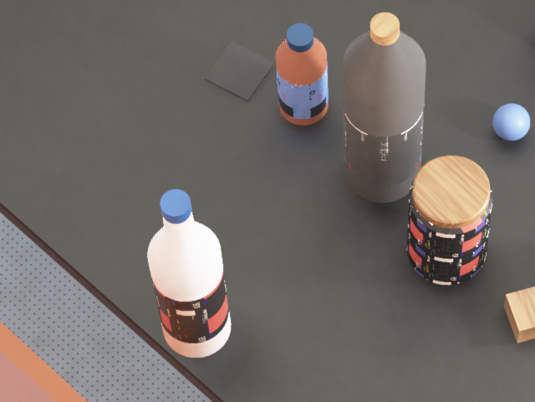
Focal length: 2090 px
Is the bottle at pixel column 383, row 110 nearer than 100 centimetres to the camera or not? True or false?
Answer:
False
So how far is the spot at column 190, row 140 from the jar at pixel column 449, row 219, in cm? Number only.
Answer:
38
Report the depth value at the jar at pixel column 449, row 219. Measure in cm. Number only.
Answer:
220
